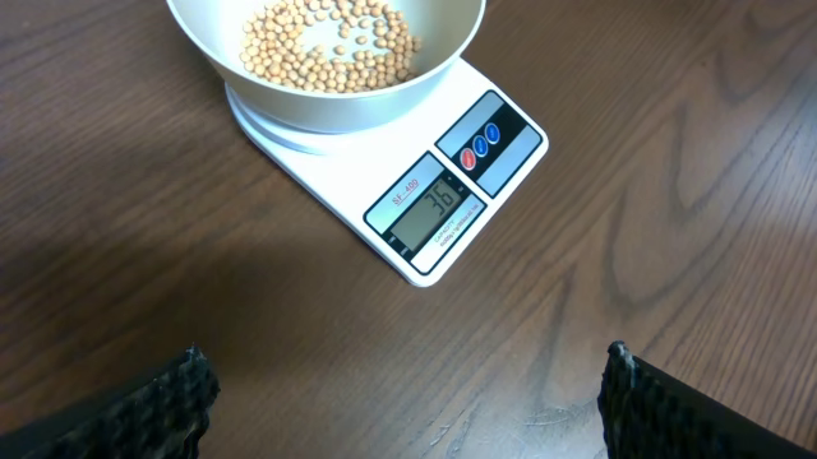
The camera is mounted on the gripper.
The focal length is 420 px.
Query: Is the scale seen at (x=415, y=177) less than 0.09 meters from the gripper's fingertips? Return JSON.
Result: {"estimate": false}
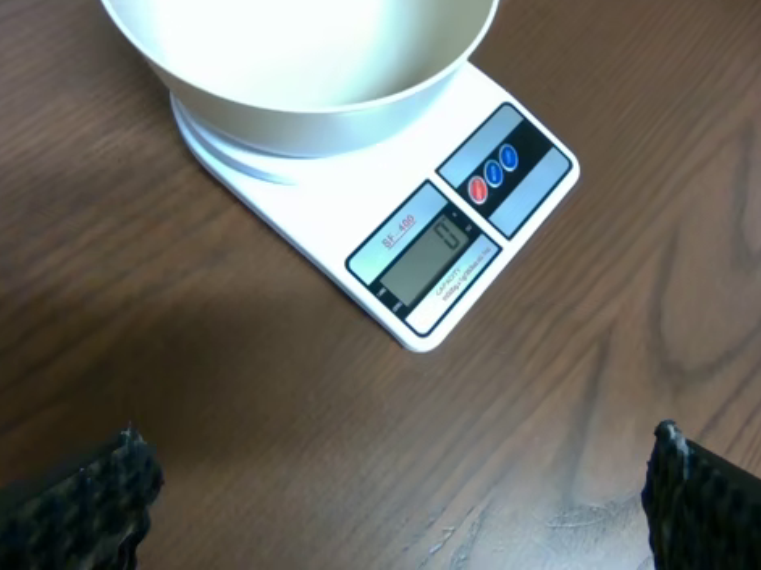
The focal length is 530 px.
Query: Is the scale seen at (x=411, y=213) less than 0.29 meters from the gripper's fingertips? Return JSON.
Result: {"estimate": true}
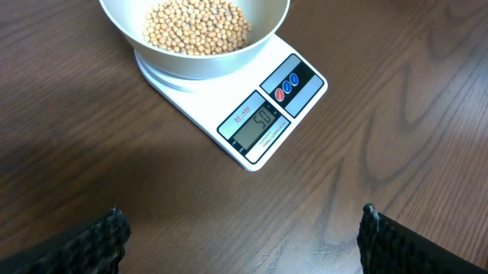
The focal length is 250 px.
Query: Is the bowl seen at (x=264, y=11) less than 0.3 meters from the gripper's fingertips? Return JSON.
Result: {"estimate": true}
